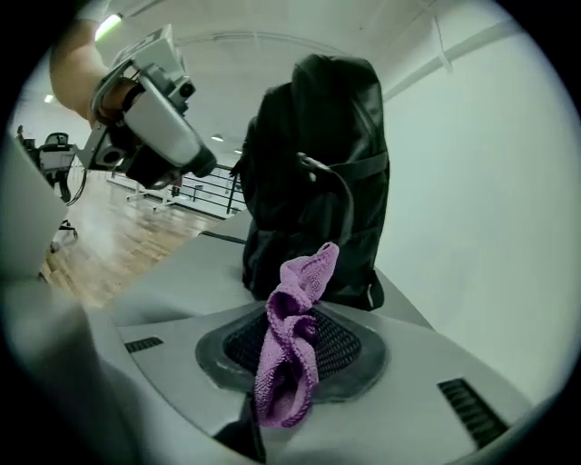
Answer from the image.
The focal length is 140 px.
[request] Please report the distance between the lens and point column 329, row 344.
[reply] Close to 7.0cm.
[request] Please report the distance between the lens and point column 303, row 159.
[reply] Close to 15.0cm.
[request] Please report the distance between the lens and point column 323, row 134.
[reply] Close to 15.7cm.
[request] Please report the distance between the lens and point column 204, row 258.
[reply] Close to 32.4cm.
